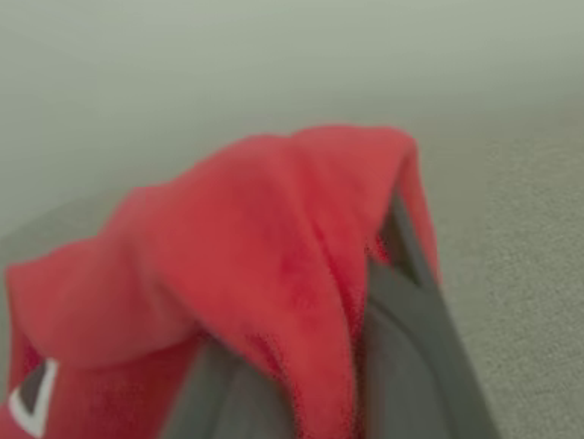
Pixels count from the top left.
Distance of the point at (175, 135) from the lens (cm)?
75.6
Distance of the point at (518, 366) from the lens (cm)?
38.1
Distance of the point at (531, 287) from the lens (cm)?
42.3
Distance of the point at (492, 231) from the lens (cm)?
46.1
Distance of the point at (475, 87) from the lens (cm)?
80.7
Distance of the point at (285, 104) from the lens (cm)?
76.5
